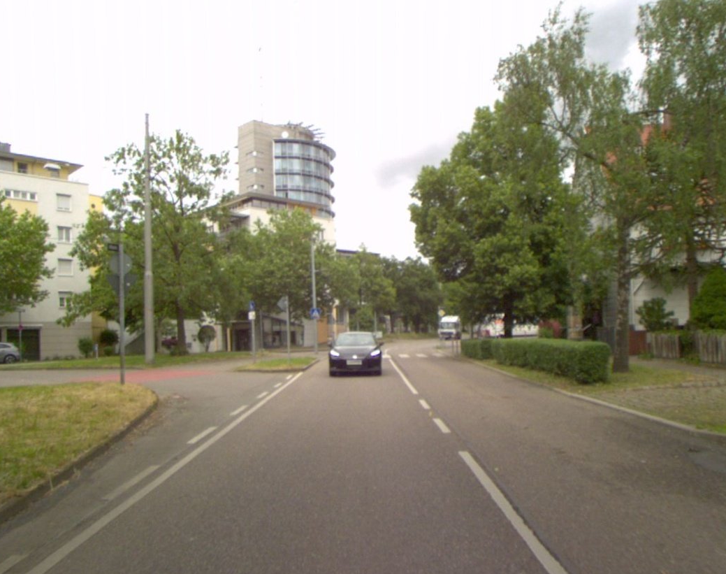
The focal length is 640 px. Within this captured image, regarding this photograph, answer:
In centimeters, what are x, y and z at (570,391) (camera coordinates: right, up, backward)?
(505, -258, -1537)

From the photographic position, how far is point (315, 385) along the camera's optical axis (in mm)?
19008

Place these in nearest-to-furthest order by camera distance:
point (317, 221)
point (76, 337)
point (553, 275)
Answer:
point (553, 275) → point (76, 337) → point (317, 221)

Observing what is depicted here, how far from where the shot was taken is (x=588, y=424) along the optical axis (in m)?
10.7

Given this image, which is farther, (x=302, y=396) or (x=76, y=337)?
(x=76, y=337)

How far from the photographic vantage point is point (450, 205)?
31239mm

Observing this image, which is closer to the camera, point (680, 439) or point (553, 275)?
point (680, 439)

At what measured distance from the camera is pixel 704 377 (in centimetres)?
1722

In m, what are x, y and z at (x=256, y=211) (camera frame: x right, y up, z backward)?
(-11.07, 7.57, -66.56)

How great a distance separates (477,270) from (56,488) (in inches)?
907

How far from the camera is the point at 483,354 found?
27469mm

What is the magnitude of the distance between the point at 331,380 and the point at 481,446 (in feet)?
39.9

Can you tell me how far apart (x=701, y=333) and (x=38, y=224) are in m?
41.5

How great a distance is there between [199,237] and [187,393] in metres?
14.9

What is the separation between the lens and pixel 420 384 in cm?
1895

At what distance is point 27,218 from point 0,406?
33427 mm

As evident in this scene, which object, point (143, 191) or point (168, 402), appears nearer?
point (168, 402)

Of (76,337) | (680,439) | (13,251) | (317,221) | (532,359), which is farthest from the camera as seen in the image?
(317,221)

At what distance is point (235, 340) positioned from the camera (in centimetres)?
6783

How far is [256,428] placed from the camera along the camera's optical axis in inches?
431

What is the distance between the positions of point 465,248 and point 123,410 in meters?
19.6

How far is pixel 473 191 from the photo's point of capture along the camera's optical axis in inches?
1143

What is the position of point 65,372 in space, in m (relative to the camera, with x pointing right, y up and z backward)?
(-13.48, -3.95, -28.51)
